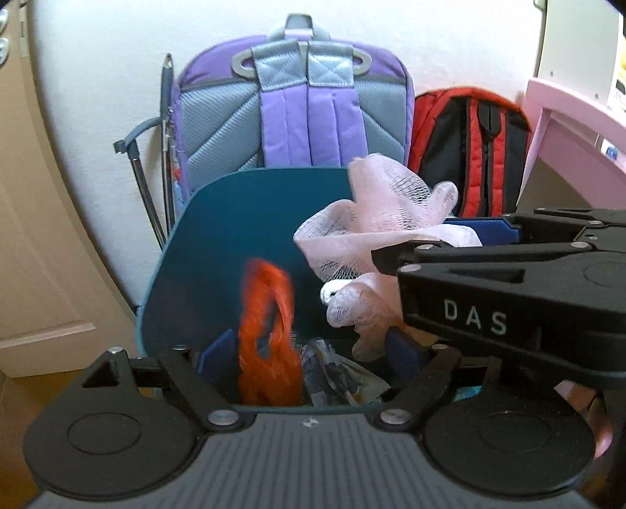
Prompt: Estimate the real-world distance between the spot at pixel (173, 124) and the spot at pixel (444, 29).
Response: 18.5 inches

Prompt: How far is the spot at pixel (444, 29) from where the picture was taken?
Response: 13.9 inches

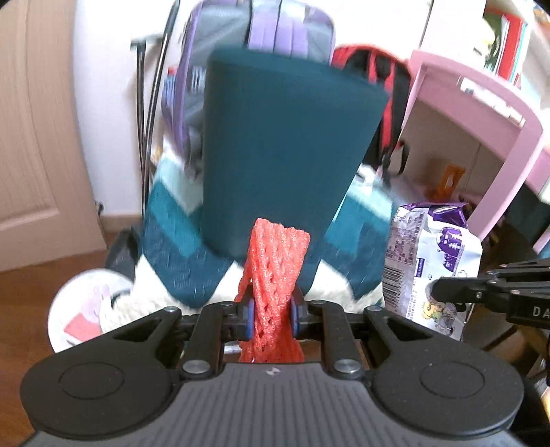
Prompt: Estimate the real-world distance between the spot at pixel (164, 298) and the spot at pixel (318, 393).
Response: 13.5 inches

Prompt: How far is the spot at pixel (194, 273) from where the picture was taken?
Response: 14.5 inches

